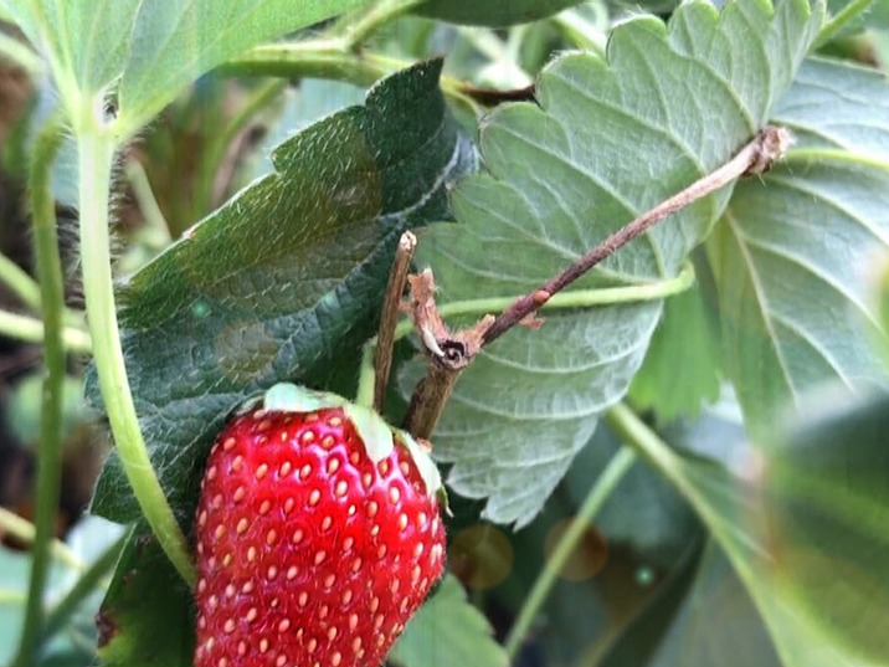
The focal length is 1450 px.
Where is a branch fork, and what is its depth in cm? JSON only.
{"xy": [525, 306], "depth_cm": 12.7}
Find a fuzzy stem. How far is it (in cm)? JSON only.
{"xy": [45, 447], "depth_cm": 17.0}
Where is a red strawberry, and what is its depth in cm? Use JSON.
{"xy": [307, 560], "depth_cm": 12.5}
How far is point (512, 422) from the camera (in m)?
0.148
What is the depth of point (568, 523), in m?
0.220
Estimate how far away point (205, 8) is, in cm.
12.6
